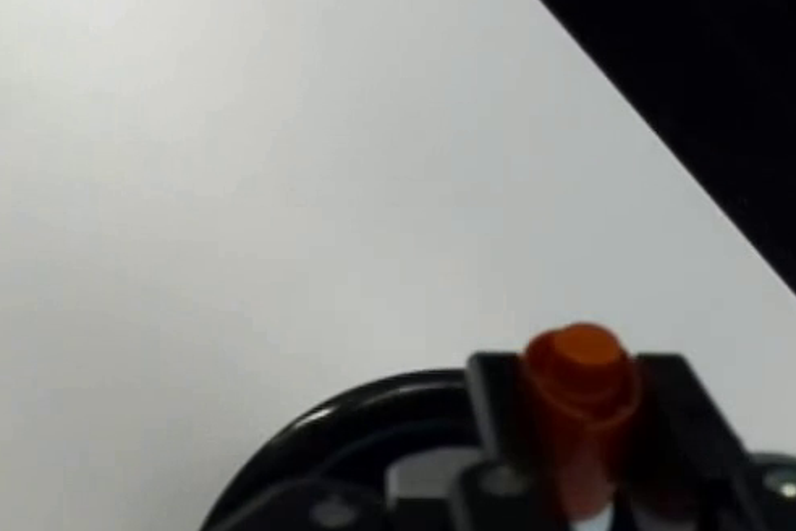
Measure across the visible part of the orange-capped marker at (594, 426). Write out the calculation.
Physical size ≈ 2.3 cm
Endpoints: (568, 326), (612, 491)
Size in pixels = √((612 - 568)² + (491 - 326)²) = 171 px
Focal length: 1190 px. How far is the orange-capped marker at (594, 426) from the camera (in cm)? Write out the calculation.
Distance = focal length × physical size / size in pixels = 1190 × 2.3 / 171 = 16.0 cm
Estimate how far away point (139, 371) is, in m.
0.287
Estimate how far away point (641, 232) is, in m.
0.313
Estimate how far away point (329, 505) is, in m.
0.120
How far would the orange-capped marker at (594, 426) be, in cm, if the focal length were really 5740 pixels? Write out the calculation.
Distance = focal length × physical size / size in pixels = 5740 × 2.3 / 171 = 77.2 cm
